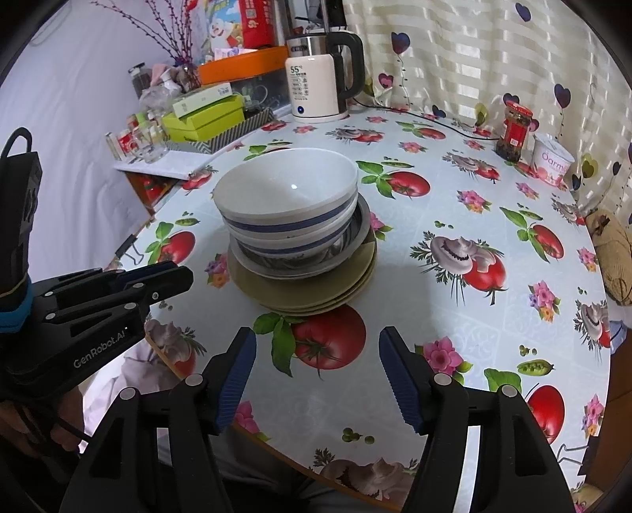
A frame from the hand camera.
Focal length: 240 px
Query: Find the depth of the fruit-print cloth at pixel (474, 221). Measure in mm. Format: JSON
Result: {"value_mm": 267}
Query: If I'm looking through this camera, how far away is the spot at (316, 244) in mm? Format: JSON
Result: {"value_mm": 163}
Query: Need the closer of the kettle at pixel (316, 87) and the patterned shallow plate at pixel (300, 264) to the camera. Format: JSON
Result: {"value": "patterned shallow plate"}
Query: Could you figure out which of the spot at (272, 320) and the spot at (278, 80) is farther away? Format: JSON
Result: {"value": "spot at (278, 80)"}
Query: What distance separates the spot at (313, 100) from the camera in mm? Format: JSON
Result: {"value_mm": 462}
